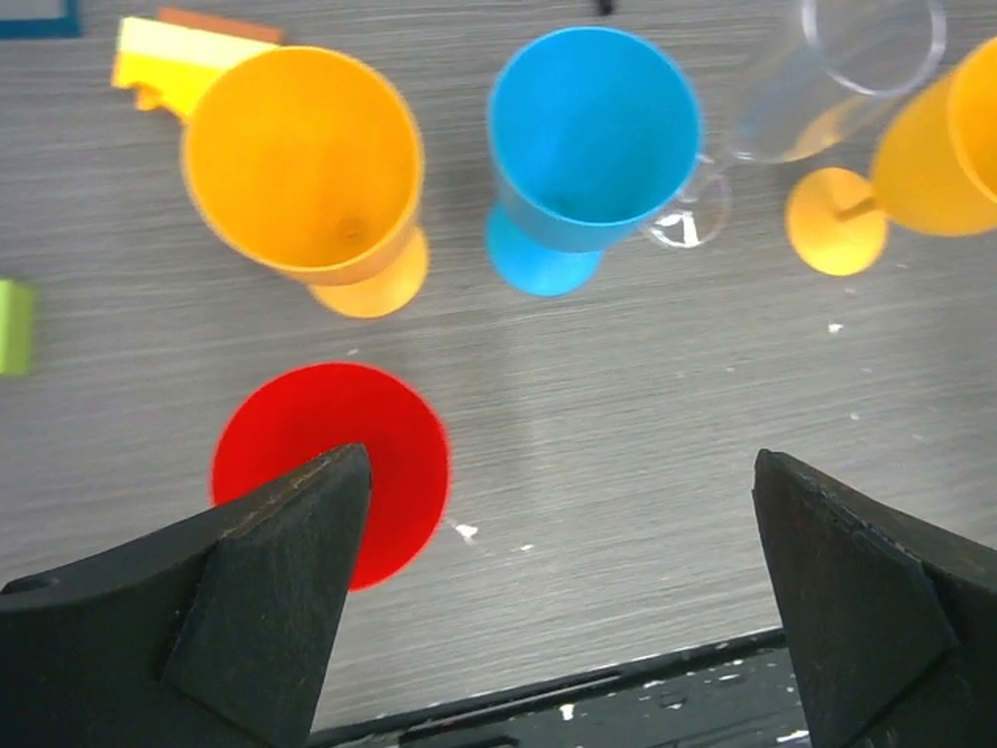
Suppose the camera faces due south. Is the orange cup at pixel x=302, y=151 on the east or west side of the blue cup at pixel x=597, y=131?
Answer:
east
If a perception system reported the orange cup at pixel x=302, y=151's side relative to the gripper in the camera view without error, which side would it report, left or right?
Answer:
left
